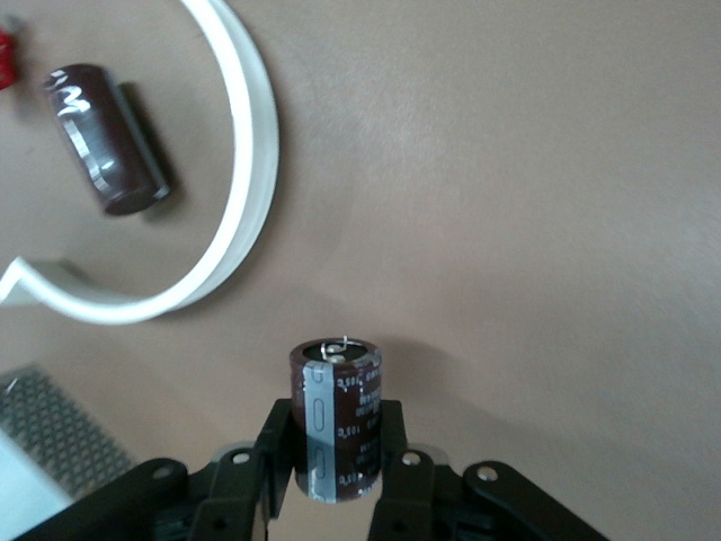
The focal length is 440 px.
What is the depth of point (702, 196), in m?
0.155
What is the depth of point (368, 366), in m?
0.137
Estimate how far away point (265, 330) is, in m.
0.208
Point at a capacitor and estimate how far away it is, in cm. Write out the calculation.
Location: (336, 409)
Endpoints: (335, 338), (340, 502)
Size in pixels = √((340 − 335)² + (502 − 338)²) = 164 px
Physical size ≈ 5.3 cm
Depth = focal length × physical size / size in pixels = 440 × 5.3 / 164 = 14.2 cm
